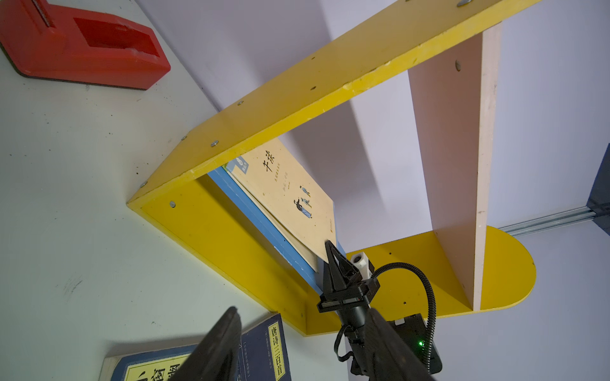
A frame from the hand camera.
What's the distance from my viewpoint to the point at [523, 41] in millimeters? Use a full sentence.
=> Looking through the camera, the point at [523, 41] is about 462 mm away.
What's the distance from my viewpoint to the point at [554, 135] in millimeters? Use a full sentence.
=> Looking through the camera, the point at [554, 135] is about 592 mm away.
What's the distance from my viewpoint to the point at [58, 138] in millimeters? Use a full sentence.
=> Looking through the camera, the point at [58, 138] is about 237 mm away.
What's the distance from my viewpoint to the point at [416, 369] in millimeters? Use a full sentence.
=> Looking through the camera, the point at [416, 369] is about 62 mm away.
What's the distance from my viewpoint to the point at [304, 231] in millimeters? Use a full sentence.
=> Looking through the camera, the point at [304, 231] is about 366 mm away.
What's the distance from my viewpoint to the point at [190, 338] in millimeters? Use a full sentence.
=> Looking through the camera, the point at [190, 338] is about 301 mm away.
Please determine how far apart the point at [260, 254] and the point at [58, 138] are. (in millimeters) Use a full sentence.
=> The distance separating the point at [260, 254] and the point at [58, 138] is roughly 362 mm.
